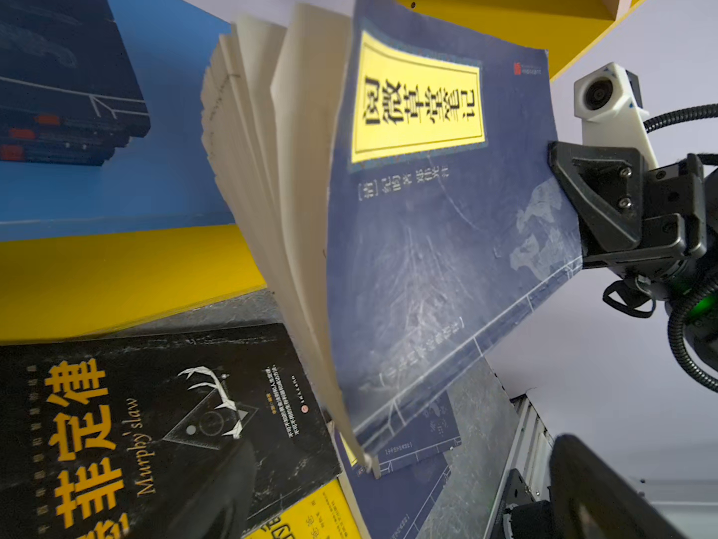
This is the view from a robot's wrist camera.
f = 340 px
Operator: If this photo were printed mirror-reversed across a two-page spread, which page would the black book at pixel (90, 427) be on, right or left?
Robot: right
Operator: Suppose a person claims the top navy book at pixel (17, 40) is farther from the lens than the black book at pixel (90, 427). Is that person right or wrong?
Robot: wrong
Operator: If this photo were printed as a transparency, would the top navy book at pixel (17, 40) appear on the right or left when viewed face-up?
Robot: left
Operator: Which wording, farther from or closer to, turns 'the top navy book at pixel (17, 40) is ___ the lens than the black book at pixel (90, 427)' into a correct statement?
Robot: closer to
